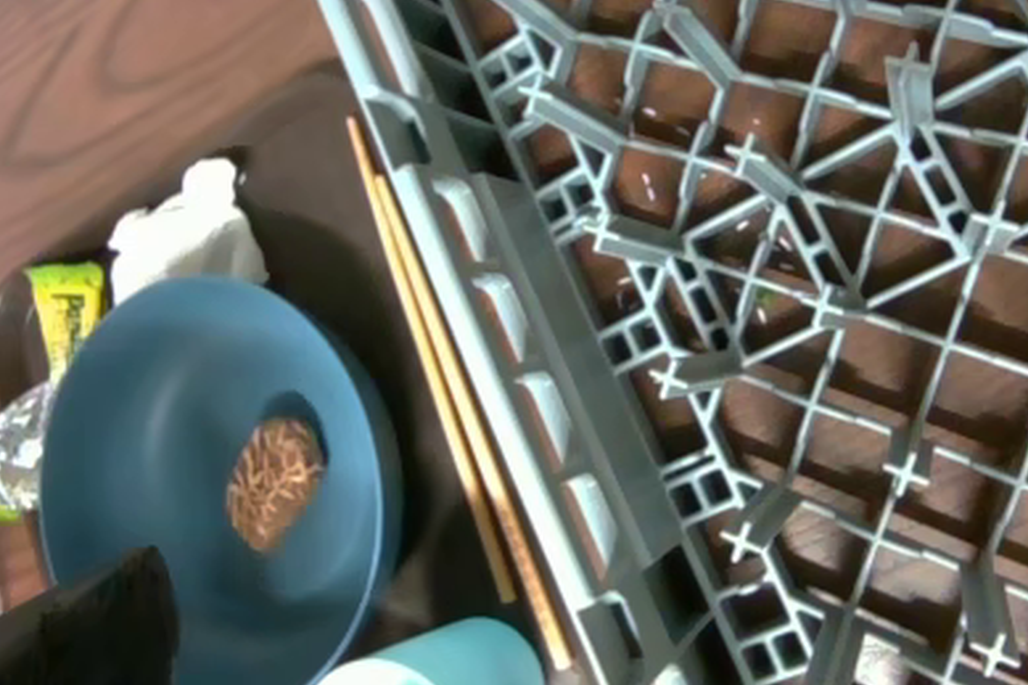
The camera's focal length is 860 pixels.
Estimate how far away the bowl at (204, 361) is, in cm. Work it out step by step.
Real span ~ 19.4 cm
Opposite edges: (90, 336), (351, 638)
Span in the image = sqrt((351 - 90)**2 + (638 - 336)**2) = 399 px
Depth = focal length * real span / span in the image = 860 * 19.4 / 399 = 41.8 cm
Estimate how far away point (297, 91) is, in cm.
43.0
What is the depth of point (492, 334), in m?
0.29
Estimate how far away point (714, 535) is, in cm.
34.7
